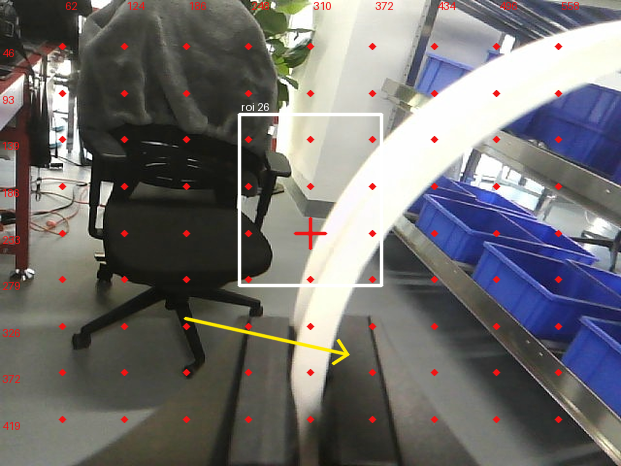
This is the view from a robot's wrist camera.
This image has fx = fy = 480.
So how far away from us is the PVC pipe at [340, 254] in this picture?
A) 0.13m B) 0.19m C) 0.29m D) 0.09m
D)
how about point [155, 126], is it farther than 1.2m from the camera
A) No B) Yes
B)
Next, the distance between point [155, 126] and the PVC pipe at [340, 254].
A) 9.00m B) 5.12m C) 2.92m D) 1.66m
D)
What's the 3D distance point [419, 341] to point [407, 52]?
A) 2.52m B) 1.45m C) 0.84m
B)
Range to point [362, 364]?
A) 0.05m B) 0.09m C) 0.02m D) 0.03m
B)
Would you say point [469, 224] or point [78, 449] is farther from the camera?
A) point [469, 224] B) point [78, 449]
A)
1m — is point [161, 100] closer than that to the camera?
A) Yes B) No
B)
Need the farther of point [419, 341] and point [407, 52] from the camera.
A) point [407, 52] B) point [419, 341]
A)
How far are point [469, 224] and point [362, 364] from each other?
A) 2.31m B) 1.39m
A)
